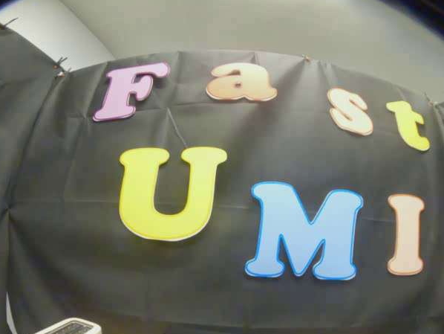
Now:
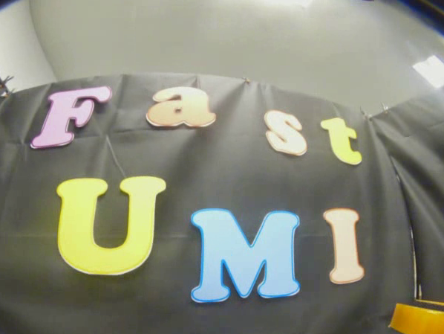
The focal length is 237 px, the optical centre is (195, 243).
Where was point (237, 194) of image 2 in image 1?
[299, 169]
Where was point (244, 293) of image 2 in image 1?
[299, 271]
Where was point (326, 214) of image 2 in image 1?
[391, 199]
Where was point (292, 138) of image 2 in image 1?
[358, 117]
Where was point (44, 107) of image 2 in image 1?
[104, 83]
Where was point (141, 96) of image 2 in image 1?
[199, 71]
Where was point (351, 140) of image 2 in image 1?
[418, 125]
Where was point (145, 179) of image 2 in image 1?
[207, 150]
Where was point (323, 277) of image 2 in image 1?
[381, 265]
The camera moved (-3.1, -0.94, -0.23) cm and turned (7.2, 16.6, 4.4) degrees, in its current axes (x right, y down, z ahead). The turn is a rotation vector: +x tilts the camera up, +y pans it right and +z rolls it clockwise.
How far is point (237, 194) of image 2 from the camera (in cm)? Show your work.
In image 1: (299, 169)
Lens distortion: too large to triangulate
Depth ≈ 75.0 cm
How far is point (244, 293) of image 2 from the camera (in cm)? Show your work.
In image 1: (299, 271)
Lens distortion: too large to triangulate
Depth ≈ 73.1 cm
